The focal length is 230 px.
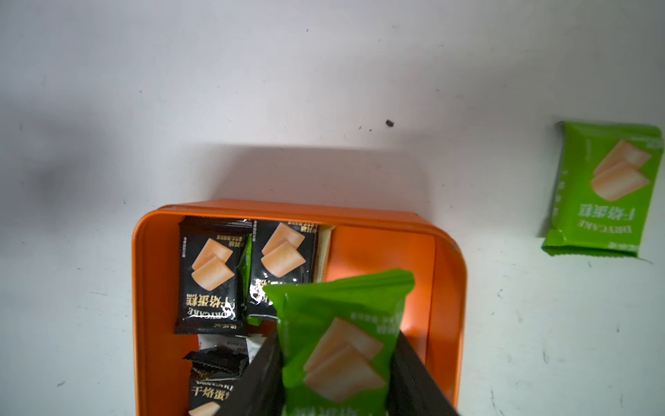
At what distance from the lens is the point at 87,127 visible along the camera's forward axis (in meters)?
0.193

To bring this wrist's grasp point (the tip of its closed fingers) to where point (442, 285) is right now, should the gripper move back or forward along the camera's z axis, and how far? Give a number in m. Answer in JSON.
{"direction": "forward", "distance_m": 0.052}

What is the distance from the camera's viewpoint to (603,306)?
0.510 feet

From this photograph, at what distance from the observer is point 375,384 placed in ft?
0.232

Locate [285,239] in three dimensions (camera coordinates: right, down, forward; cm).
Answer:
(-3.0, 2.0, 15.0)

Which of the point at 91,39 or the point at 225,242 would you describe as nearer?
the point at 225,242

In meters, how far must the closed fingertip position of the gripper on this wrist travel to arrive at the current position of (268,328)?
0.104

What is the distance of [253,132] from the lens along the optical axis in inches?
6.94

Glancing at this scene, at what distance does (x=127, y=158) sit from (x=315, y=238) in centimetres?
17.2

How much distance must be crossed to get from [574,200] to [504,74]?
0.086 m

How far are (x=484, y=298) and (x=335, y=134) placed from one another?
0.152 metres

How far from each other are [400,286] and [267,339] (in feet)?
0.168

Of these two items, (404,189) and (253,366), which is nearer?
(253,366)

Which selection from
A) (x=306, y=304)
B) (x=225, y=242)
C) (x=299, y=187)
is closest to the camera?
(x=306, y=304)

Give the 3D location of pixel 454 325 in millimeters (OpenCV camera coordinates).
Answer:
(64, 58, 122)

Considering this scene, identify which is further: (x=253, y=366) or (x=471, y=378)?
(x=471, y=378)

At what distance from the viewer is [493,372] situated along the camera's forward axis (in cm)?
16.8

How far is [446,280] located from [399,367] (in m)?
0.083

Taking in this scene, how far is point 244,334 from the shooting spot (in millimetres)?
169

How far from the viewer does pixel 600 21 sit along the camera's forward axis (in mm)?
145

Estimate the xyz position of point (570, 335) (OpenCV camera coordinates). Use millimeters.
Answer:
(164, 83, 160)

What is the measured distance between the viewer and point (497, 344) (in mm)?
166

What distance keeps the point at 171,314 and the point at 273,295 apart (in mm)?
135

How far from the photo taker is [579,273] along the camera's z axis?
15.6cm

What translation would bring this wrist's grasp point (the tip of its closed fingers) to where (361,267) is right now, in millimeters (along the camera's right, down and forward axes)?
(21, -8, 78)

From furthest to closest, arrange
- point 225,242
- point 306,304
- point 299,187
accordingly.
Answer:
point 299,187 > point 225,242 > point 306,304

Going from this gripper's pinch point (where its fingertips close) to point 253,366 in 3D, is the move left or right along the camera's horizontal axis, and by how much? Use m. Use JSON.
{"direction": "left", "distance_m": 0.025}
